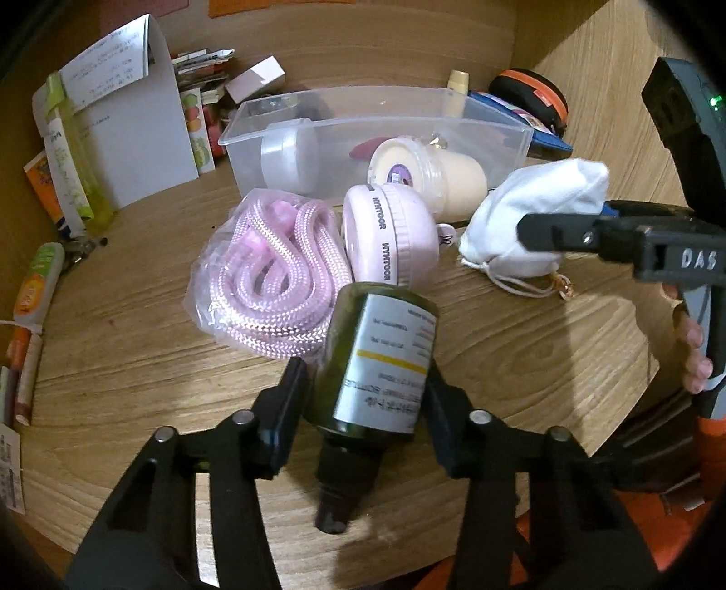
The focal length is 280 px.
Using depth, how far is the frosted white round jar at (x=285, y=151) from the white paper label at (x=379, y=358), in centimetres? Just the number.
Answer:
15.3
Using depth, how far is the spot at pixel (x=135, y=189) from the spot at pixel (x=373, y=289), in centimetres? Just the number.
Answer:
33.8
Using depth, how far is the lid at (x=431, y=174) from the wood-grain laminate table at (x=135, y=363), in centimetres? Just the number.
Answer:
20.8
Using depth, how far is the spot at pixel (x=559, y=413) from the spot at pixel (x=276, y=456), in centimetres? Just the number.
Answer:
13.5
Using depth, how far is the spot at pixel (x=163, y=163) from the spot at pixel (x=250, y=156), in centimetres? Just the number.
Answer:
18.1
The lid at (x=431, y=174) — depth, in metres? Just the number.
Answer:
0.146
